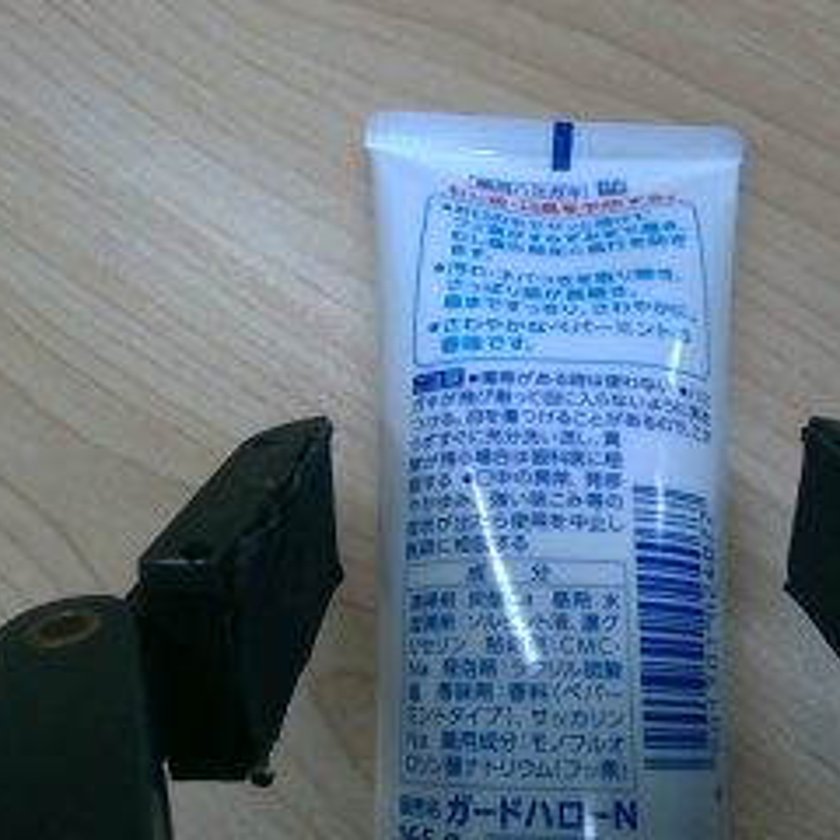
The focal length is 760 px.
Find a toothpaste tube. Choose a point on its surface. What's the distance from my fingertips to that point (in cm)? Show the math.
Where the fingertips would meet: at (559, 464), depth ~ 11.2 cm
Toothpaste tube: at (554, 222), depth ~ 11.4 cm
Forward = object depth - fingertip depth = 11.4 - 11.2 = 0.2 cm
Right of the fingertips ~ -0.1 cm
Down from the fingertips ~ -3.6 cm
Total distance = sqrt(forward**2 + right**2 + down**2) = sqrt(0.2**2 + (-0.1)**2 + (-3.6)**2) = 3.6 cm
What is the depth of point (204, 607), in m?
0.06
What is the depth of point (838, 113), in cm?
13.6
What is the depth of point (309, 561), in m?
0.08
